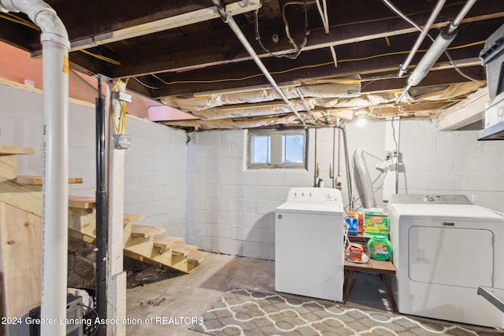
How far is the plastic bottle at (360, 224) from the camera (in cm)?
281.6
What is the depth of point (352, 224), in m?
2.787
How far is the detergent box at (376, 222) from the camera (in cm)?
271.1
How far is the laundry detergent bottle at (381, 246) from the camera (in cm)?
251.4
